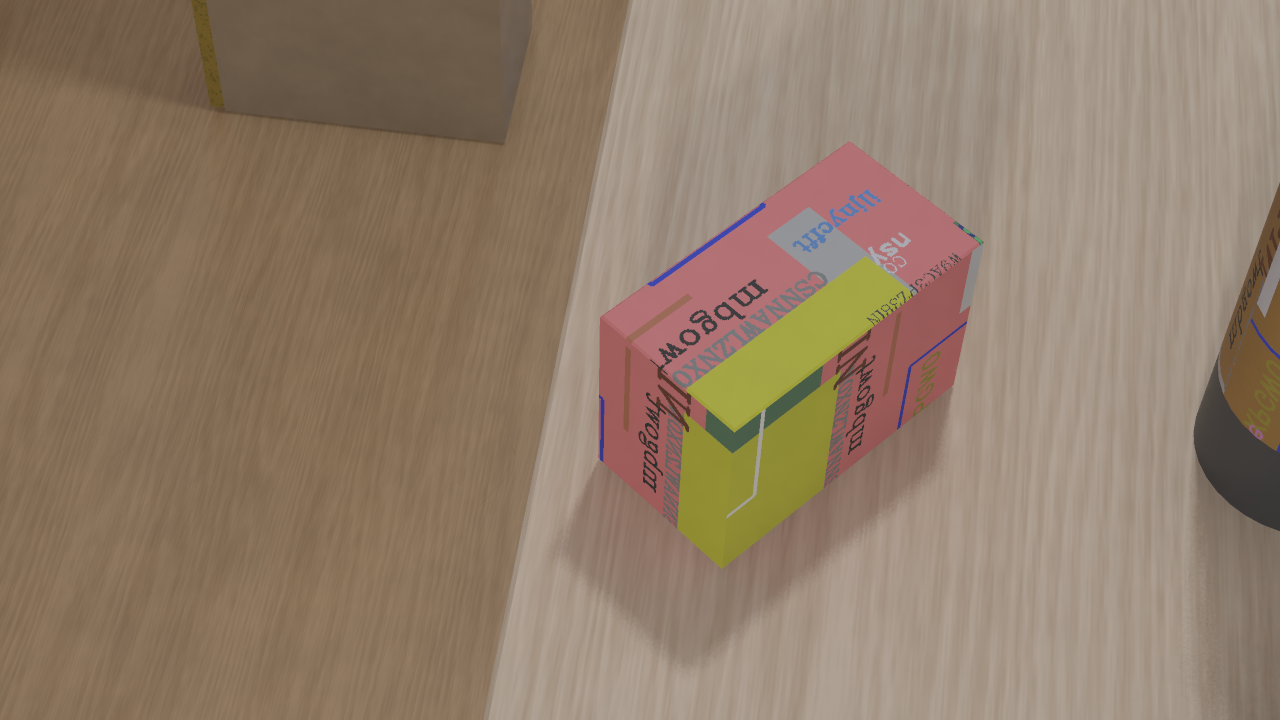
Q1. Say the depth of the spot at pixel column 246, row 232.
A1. Approximately 206.2 centimetres

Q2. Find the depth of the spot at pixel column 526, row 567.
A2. Approximately 78.0 centimetres

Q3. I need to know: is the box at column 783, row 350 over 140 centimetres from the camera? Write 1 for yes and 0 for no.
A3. 0

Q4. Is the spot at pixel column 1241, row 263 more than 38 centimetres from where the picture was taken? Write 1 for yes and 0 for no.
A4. 1

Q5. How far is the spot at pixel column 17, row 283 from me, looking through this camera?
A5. Approximately 202.0 centimetres

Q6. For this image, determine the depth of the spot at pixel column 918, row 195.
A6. Approximately 78.0 centimetres

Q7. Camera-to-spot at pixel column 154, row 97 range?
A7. Approximately 216.2 centimetres

